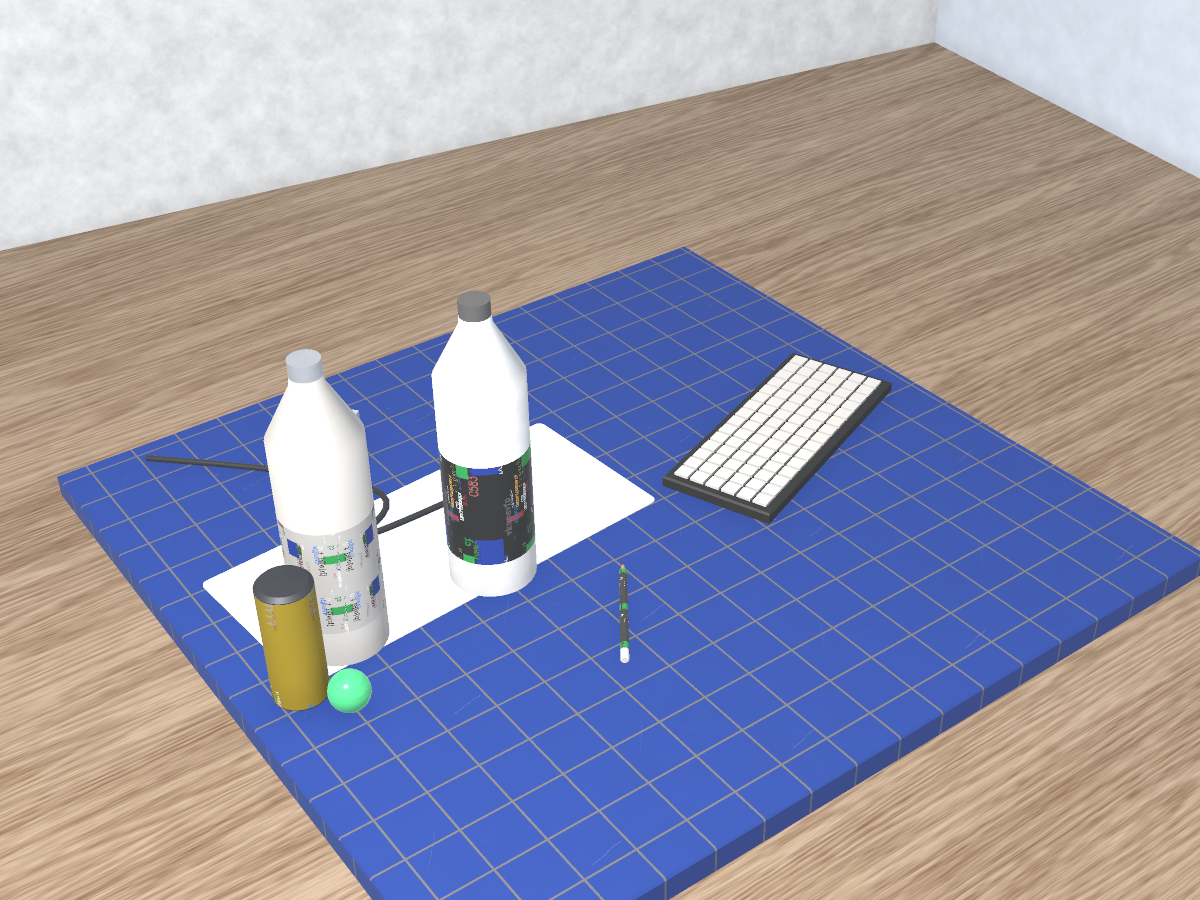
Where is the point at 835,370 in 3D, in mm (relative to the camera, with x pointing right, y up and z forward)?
(277, 94, 1885)

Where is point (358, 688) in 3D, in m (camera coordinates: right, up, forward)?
(-0.215, -0.213, 1.429)

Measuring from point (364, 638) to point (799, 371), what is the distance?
2.145ft

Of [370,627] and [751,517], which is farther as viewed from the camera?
[751,517]

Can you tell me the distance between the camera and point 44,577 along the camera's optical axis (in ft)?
8.884

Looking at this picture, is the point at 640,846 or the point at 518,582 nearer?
the point at 640,846

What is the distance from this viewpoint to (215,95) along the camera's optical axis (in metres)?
3.742

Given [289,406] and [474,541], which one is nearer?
[289,406]

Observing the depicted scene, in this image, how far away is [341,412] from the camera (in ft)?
4.533

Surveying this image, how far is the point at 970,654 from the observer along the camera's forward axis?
4.918 feet

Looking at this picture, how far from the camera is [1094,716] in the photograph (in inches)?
94.14

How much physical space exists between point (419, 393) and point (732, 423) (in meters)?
0.375

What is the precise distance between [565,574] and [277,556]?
29.7cm

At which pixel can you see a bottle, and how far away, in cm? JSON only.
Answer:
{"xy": [328, 509], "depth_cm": 139.8}

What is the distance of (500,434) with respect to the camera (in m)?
1.475

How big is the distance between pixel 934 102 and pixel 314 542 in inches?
128.51

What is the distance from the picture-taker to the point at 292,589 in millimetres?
1385

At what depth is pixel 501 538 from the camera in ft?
5.057
